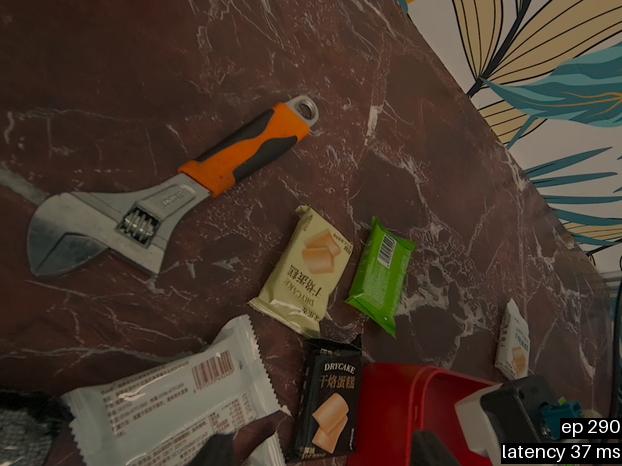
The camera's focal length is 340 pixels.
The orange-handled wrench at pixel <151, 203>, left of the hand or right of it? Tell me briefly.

left

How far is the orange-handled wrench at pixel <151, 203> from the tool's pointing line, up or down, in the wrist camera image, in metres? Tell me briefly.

A correction of 0.028 m up.

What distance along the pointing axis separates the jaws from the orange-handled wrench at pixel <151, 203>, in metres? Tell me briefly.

Roughly 0.111 m.

